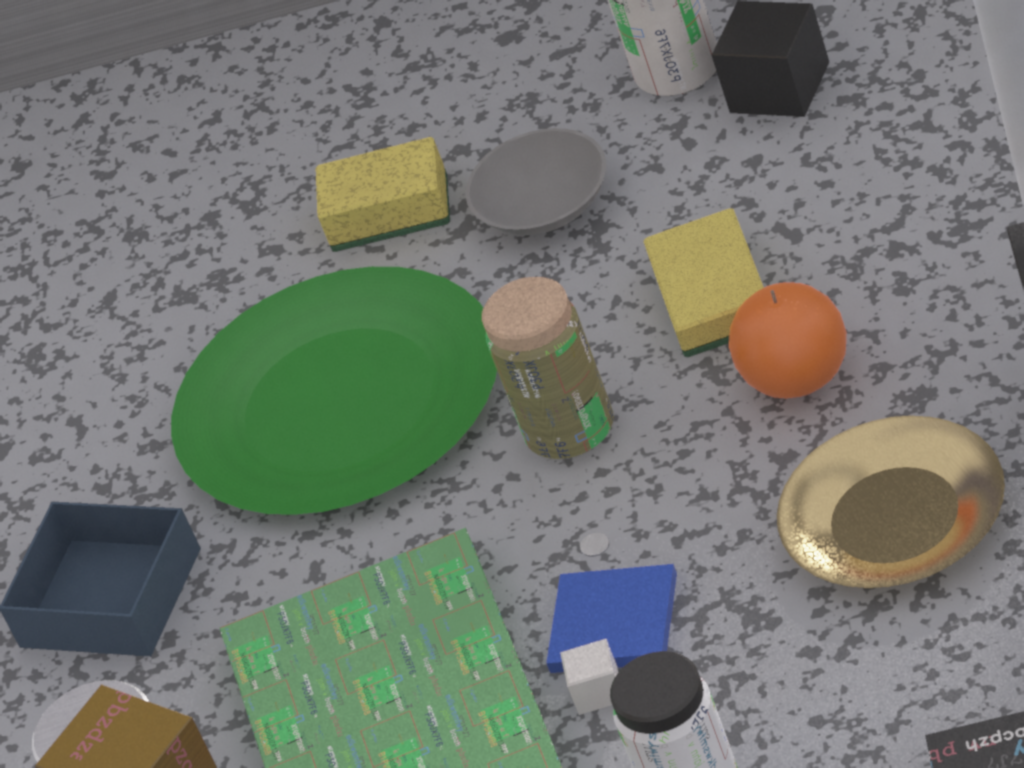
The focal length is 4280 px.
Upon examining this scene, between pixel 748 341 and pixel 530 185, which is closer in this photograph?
pixel 748 341

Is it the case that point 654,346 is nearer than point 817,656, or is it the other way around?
point 817,656

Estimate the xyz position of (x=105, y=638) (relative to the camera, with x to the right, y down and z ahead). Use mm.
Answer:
(-271, 169, 2849)

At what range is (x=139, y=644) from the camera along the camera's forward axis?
9.323 feet

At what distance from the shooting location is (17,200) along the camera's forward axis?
323.0 centimetres

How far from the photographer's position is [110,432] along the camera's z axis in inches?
118.76

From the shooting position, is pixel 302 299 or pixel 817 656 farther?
pixel 302 299

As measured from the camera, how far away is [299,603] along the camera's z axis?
281.2 centimetres

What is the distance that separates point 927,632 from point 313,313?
22.55 inches

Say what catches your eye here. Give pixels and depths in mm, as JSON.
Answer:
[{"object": "cube", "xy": [590, 675], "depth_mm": 2687}, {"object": "sponge", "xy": [703, 278], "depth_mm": 2919}]

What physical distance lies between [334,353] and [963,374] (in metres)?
0.459

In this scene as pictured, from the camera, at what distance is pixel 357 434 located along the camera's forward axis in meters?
2.940

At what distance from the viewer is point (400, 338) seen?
9.832 feet

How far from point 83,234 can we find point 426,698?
0.614 meters

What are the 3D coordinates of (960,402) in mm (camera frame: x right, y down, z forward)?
(294, 12, 2810)

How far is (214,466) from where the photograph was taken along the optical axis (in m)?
2.943

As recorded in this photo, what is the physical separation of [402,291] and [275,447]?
0.503ft

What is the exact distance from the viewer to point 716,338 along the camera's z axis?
2902mm
